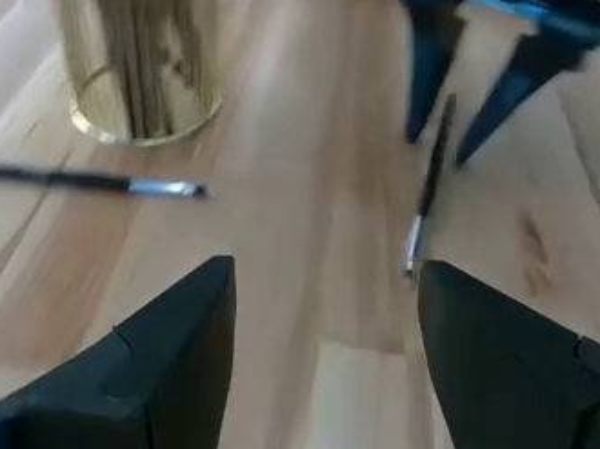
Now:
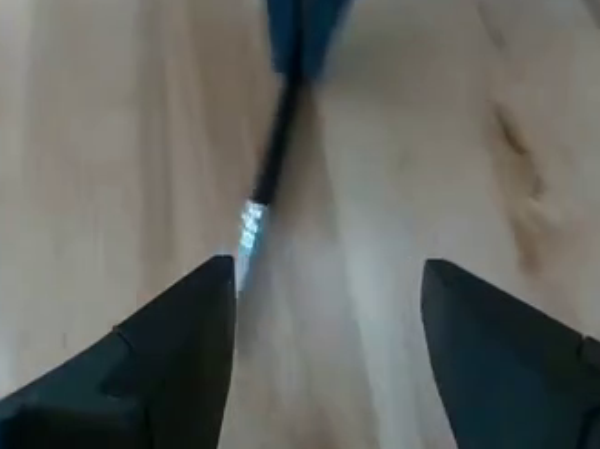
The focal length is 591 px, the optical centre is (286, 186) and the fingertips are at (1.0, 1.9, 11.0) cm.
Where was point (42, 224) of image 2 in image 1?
[255, 199]
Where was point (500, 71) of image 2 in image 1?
[532, 198]
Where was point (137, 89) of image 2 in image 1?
[315, 152]
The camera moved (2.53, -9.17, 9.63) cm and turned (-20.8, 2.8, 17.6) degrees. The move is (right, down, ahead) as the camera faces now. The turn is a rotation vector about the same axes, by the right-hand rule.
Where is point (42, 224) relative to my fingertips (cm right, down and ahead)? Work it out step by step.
Match in image 1: (255, 199)
Lens distortion: small
Without the rotation = (255, 199) rotated by (20.8, -2.8, -17.6) degrees = (195, -6)
Parallax in y = -6 - 224 = -230 px
Pixels from centre = -6 - 186 = -192 px
Depth = (focal length * move down - pixels from centre * move ahead) / parallax = (591 * (-9.17) - (-192) * 9.63) / (-230) = (-5419.47 - (-1848.96)) / (-230) = -3570.51 / (-230) = 15.5 cm
Right of the camera = (x - centre x) * depth / focal length = (42 - 286) * 15.5 / 591 = -6.4 cm
Down from the camera = (y - centre y) * depth / focal length = (224 - 186) * 15.5 / 591 = 1.0 cm
From the fingertips = (right, down, depth) - fingertips = (-6.4, 1.0, 15.5) - (1.0, 1.9, 11.0) = (-7.4, -0.9, 4.5) cm
Between the fingers? no
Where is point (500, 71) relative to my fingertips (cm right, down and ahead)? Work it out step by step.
Match in image 1: (532, 198)
Lens distortion: small
Without the rotation = (532, 198) rotated by (20.8, -2.8, -17.6) degrees = (475, -98)
Parallax in y = -98 - 71 = -169 px
Pixels from centre = -98 - 186 = -284 px
Depth = (focal length * move down - pixels from centre * move ahead) / parallax = (591 * (-9.17) - (-284) * 9.63) / (-169) = (-5419.47 - (-2734.92)) / (-169) = -2684.55 / (-169) = 15.9 cm
Right of the camera = (x - centre x) * depth / focal length = (500 - 286) * 15.9 / 591 = 5.8 cm
Down from the camera = (y - centre y) * depth / focal length = (71 - 186) * 15.9 / 591 = -3.1 cm
From the fingertips = (right, down, depth) - fingertips = (5.8, -3.1, 15.9) - (1.0, 1.9, 11.0) = (4.8, -5.0, 4.9) cm
Between the fingers? no
